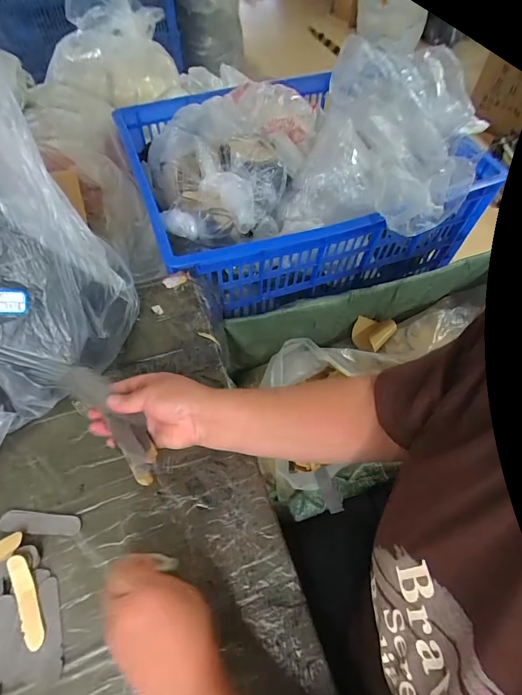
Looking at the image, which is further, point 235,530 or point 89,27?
point 89,27

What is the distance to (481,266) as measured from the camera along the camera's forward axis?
763mm

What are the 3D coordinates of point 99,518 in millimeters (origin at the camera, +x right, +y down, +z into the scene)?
(-175, 185, 405)

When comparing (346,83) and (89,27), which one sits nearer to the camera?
(346,83)

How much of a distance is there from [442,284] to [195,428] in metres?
0.615

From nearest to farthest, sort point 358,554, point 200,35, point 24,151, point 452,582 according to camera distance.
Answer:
point 452,582, point 24,151, point 358,554, point 200,35

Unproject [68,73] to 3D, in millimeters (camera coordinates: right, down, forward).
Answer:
(-602, -855, 1172)

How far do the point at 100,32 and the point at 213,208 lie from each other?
3.023 feet

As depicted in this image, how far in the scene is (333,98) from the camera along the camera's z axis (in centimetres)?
65.8

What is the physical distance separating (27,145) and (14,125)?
1.7cm

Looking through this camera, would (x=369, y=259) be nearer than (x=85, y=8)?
Yes

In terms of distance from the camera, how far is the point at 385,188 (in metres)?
0.633

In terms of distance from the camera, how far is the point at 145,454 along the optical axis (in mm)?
379

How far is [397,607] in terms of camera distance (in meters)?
0.271

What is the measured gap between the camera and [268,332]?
705mm

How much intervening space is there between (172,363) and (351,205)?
409 mm

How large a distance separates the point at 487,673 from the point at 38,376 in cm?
44.8

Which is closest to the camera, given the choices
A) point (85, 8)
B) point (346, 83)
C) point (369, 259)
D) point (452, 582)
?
point (452, 582)

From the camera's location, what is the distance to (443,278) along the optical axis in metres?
0.743

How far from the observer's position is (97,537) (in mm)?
396

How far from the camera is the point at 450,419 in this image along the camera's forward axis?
28.7 cm

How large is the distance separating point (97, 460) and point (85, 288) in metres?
0.200

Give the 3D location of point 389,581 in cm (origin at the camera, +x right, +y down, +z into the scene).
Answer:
(9.7, 17.6, 28.3)
